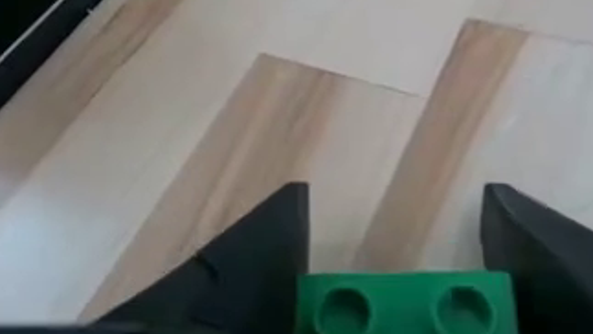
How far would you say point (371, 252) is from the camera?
11.7cm

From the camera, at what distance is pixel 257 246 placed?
0.265 feet

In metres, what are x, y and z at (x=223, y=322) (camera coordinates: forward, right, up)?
(0.062, -0.007, -0.015)

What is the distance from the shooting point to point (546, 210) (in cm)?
9.2

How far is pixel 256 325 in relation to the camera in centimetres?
6.9

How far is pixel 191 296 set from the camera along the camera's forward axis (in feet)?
0.221

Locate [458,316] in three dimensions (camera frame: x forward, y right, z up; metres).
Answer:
(0.085, 0.023, -0.021)

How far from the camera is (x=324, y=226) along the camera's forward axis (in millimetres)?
121

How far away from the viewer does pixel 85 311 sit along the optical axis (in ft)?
0.397

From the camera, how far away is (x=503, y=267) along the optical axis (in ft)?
0.309

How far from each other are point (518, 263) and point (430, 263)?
0.027m

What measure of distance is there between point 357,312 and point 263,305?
0.020 metres

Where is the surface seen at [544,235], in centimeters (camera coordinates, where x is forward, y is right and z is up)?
(8.2, 3.5, -1.0)

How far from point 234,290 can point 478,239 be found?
61 millimetres

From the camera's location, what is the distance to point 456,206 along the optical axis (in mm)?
118
